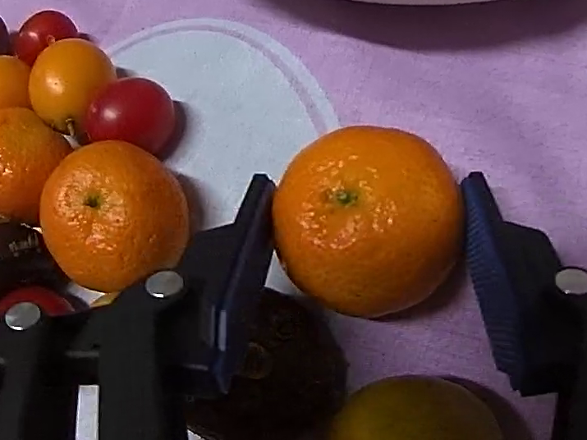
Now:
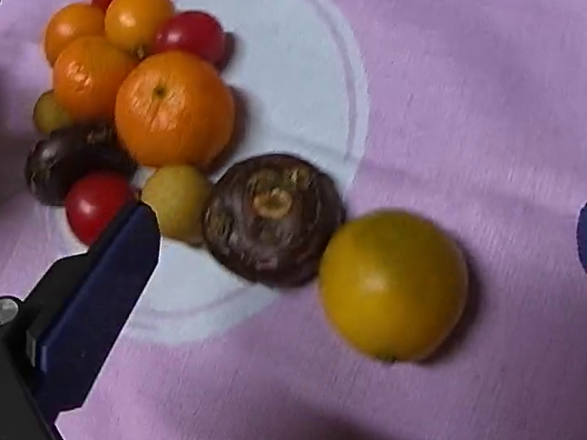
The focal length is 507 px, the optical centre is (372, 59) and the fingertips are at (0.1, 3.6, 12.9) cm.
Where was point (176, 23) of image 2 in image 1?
[113, 93]
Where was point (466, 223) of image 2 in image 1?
[496, 373]
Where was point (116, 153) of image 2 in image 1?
[46, 261]
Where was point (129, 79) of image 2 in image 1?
[56, 175]
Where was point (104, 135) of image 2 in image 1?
[30, 242]
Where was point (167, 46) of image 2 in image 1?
[103, 128]
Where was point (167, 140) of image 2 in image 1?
[105, 263]
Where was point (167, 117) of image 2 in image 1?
[104, 235]
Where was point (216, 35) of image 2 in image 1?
[162, 111]
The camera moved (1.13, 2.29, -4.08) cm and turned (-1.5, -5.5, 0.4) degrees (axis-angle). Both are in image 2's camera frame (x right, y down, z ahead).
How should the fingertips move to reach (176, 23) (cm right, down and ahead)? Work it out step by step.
Same point in image 1: (113, 93)
Lens distortion: too large to triangulate
Estimated depth ≈ 19.5 cm
Right of the camera ≈ -8.0 cm
Down from the camera ≈ -1.5 cm
Offset = (right, down, depth) - fingertips = (-8.0, -1.5, 19.5) - (0.1, 3.6, 12.9) = (-8.1, -5.1, 6.6) cm
If I closed now, would that point be between the fingertips? no
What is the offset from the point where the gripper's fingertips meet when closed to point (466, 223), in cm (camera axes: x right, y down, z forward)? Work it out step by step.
Same point in image 1: (496, 373)
Lens distortion: too large to triangulate
Estimated depth ≈ 14.1 cm
Right of the camera ≈ 2.8 cm
Down from the camera ≈ 4.8 cm
Offset = (right, down, depth) - fingertips = (2.8, 4.8, 14.1) - (0.1, 3.6, 12.9) = (2.7, 1.2, 1.2) cm
If I closed now, would that point be between the fingertips? maybe
